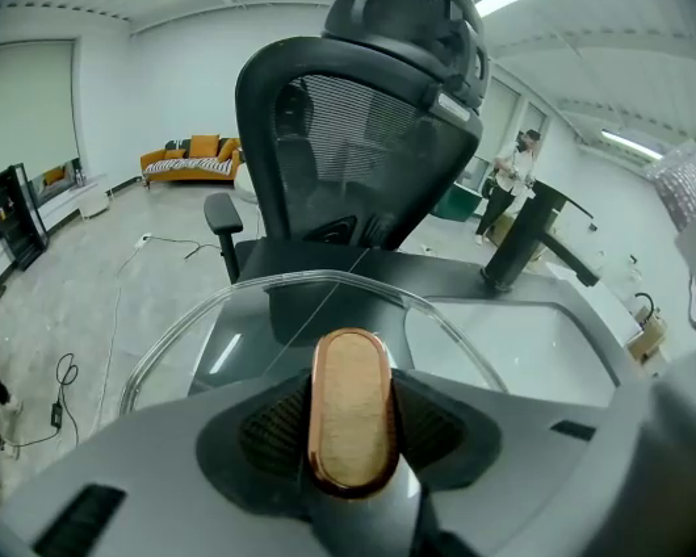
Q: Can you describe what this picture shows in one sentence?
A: A wide-angle view from a gripper shows a dark desk with a black mesh office chair behind it, in a pale room with an orange sofa and a person standing in the background.
Q: In this picture, how far from the camera is the point at <384, 364>? Give it in m.
A: 0.096
Q: camera distance: the point at <351, 410> less than the point at <527, 213>?
A: yes
Q: How much distance separates the camera from the point at <201, 187>? Give it in m.
A: 2.211
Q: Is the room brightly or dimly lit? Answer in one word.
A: Brightly
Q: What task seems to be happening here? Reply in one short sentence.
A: No specific task is clear; the gripper is simply facing a desk and an office chair.
